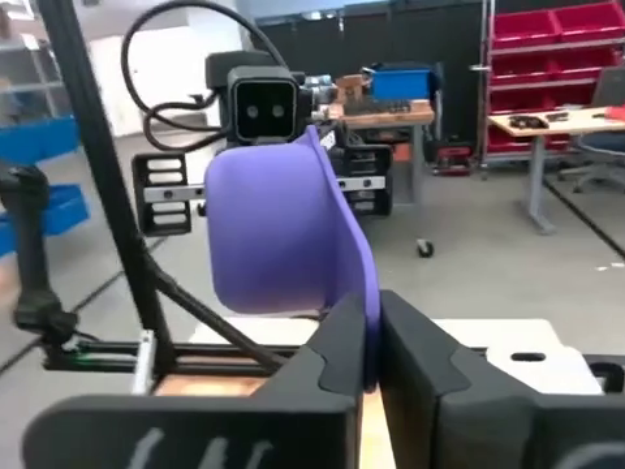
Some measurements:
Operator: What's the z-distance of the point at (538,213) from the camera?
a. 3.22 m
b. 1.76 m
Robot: a. 3.22 m
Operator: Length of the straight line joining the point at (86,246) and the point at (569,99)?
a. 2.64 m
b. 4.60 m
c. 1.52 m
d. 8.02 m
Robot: b. 4.60 m
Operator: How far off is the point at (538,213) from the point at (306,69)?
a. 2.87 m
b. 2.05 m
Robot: a. 2.87 m
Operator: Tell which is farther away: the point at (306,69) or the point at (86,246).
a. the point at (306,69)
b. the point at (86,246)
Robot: a. the point at (306,69)
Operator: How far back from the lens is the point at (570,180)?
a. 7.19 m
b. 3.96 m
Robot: b. 3.96 m
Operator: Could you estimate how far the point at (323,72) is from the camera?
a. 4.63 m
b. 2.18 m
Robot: a. 4.63 m
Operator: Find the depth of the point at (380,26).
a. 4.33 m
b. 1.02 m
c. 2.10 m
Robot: a. 4.33 m
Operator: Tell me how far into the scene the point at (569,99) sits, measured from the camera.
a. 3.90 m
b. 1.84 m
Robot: a. 3.90 m
